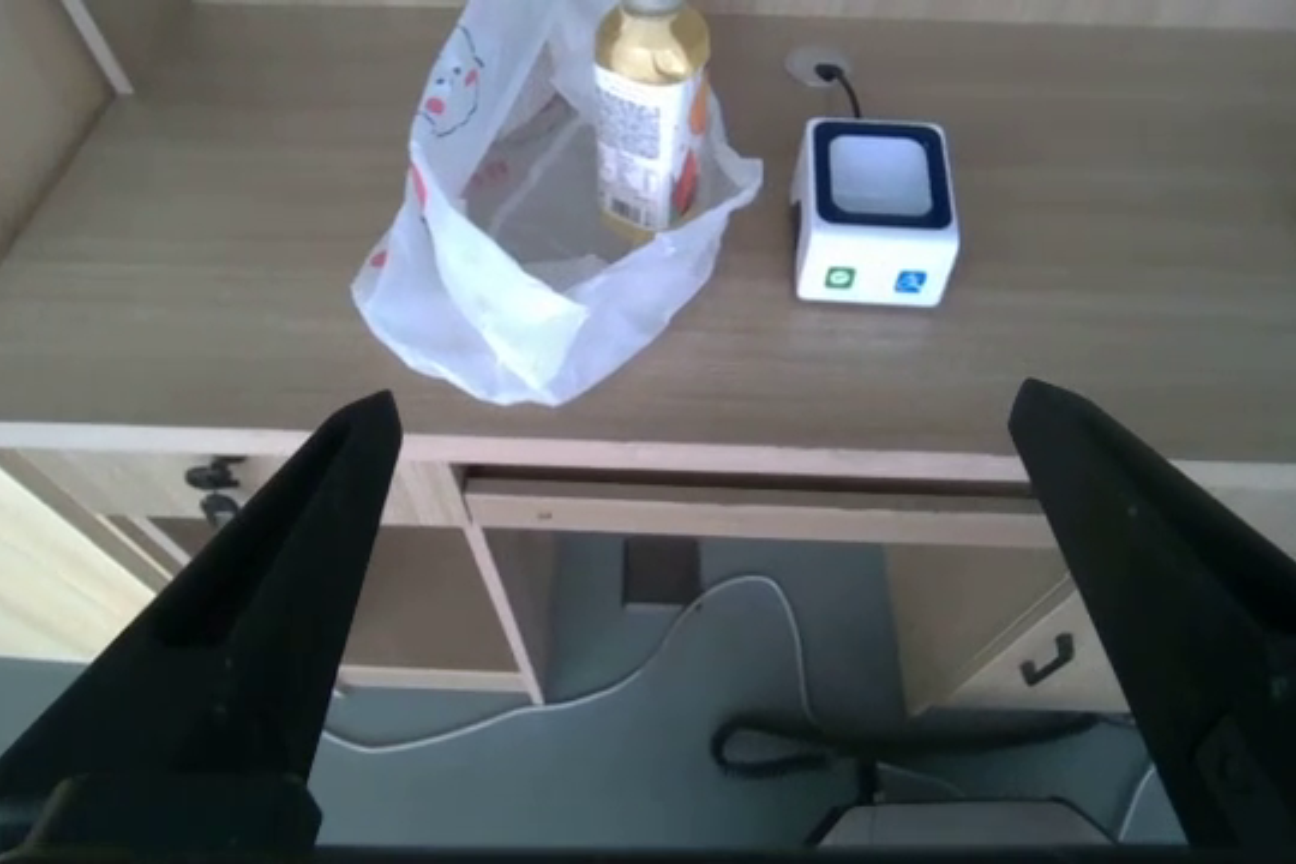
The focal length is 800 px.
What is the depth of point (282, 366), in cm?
49.5
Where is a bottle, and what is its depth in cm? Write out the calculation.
Position in the image: (663, 145)
Opposite edges: (598, 122), (706, 122)
Size in the image = 706 - 598 = 108 px
Real size ~ 6.7 cm
Distance from the camera = focal length * real size / size in the image = 800 * 6.7 / 108 = 49.6 cm
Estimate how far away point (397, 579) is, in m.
1.062
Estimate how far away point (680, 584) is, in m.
1.158
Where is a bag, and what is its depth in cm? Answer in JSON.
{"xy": [514, 301], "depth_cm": 41.2}
